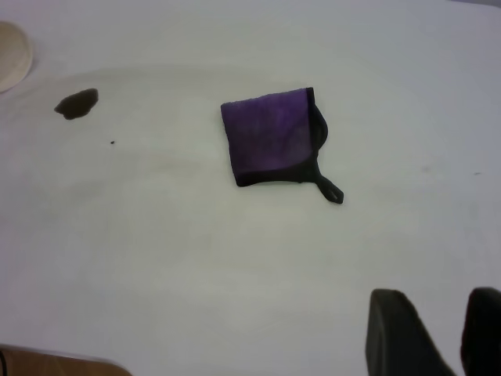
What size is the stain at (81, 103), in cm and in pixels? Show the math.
Actual size: about 5.1 cm
Edges: (58, 112), (98, 97)
Size in pixels = sqrt((98 - 58)^2 + (112 - 97)^2) = 43 px
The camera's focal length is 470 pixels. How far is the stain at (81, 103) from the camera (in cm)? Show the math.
Depth = focal length * actual size / size in pixels = 470 * 5.1 / 43 = 55.7 cm
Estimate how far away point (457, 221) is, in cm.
52.9
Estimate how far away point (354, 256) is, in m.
0.506
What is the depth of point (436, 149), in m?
0.575
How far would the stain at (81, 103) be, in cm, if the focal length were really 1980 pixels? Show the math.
Depth = focal length * actual size / size in pixels = 1980 * 5.1 / 43 = 234.8 cm
